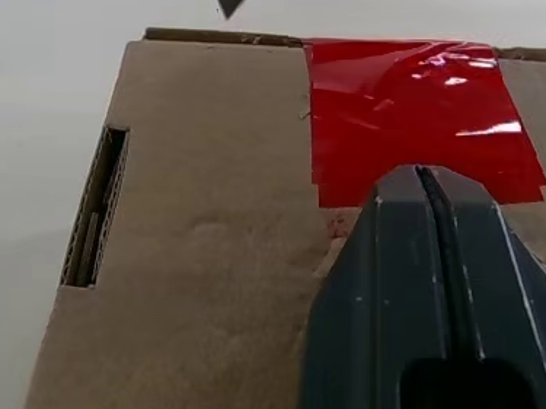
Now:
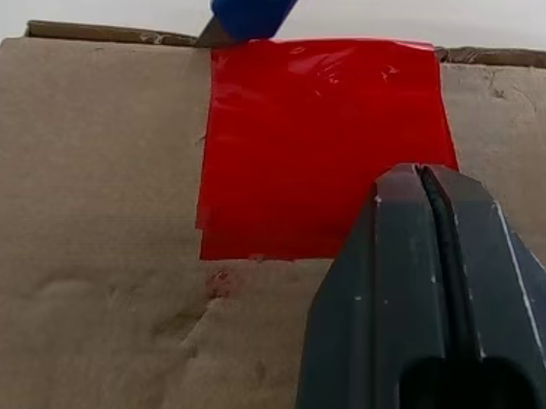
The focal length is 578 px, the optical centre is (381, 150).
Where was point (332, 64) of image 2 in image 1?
[408, 59]
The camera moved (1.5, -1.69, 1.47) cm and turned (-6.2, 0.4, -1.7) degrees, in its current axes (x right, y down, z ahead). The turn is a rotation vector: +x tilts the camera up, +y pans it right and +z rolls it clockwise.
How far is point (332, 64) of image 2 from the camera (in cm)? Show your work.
In image 1: (408, 59)
Lens distortion: small
With the camera's turn undone = (408, 59) rotated by (6.2, -0.4, 1.7) degrees = (408, -6)
Shift in x = 408 − 332 = 76 px
Pixels from centre = 408 − 381 = 27 px
Depth = (focal length × move right − pixels from centre × move ahead) ÷ shift = (578 × 1.5 − 27 × 1.47) ÷ 76 = (867 − 39.69) ÷ 76 = 827.31 ÷ 76 = 10.9 cm
